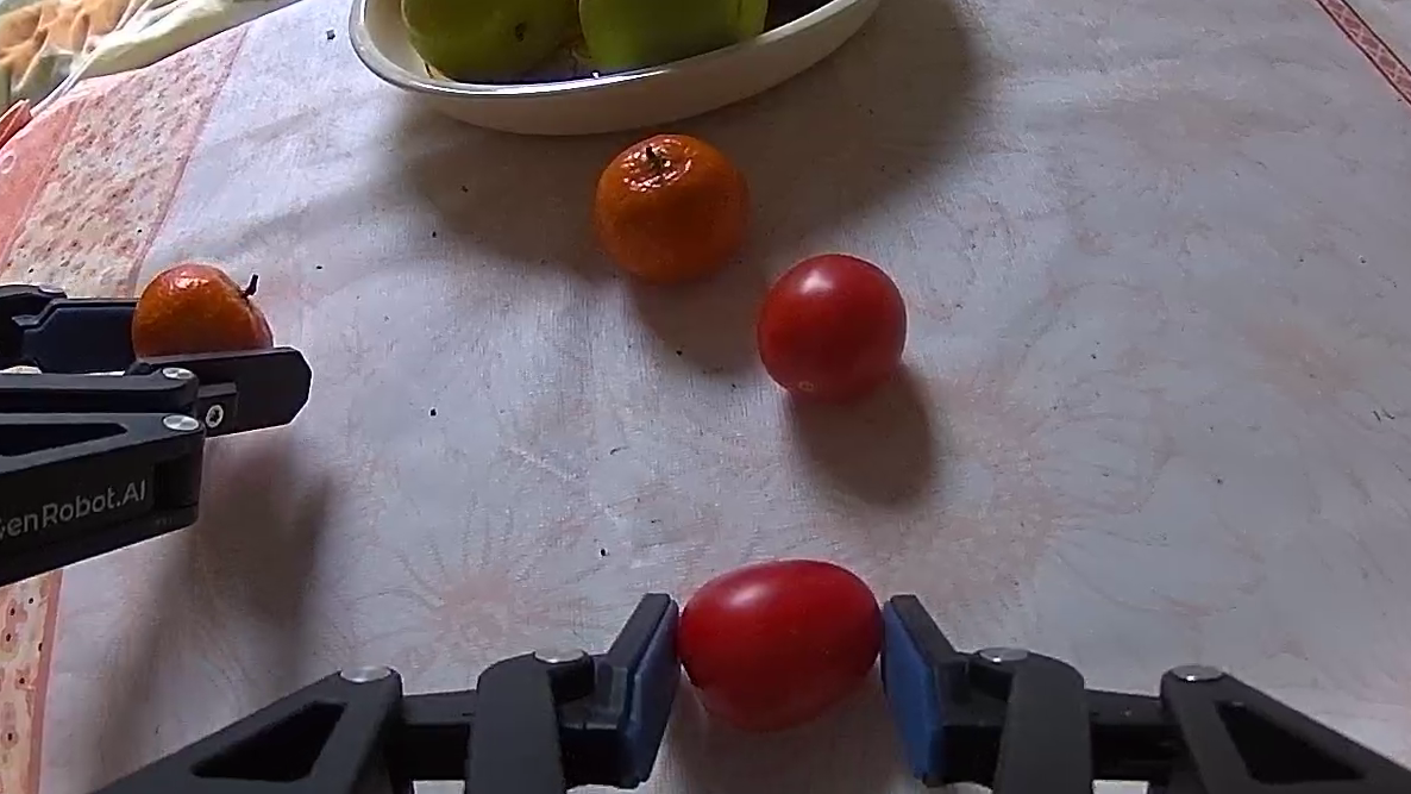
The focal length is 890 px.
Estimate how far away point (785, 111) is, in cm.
25.5
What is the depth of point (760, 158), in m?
0.244
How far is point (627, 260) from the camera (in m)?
0.210
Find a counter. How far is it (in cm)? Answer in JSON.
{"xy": [1178, 247], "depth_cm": 21.3}
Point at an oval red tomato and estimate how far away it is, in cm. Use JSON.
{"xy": [779, 642], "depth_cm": 13.0}
